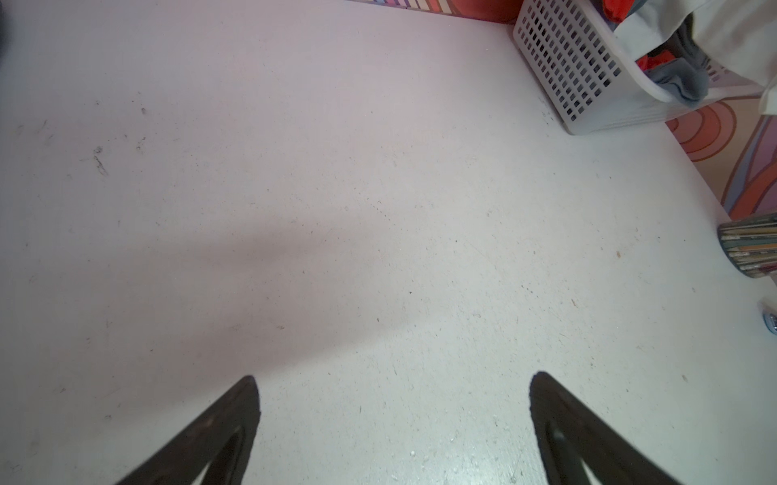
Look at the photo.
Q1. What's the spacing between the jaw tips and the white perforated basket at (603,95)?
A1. 397 mm.

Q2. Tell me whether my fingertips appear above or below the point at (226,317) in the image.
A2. Below.

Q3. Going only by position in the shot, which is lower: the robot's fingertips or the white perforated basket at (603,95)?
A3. The robot's fingertips.

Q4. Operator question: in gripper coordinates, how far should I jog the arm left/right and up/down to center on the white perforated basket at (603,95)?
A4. Right: 255 mm and up: 86 mm.

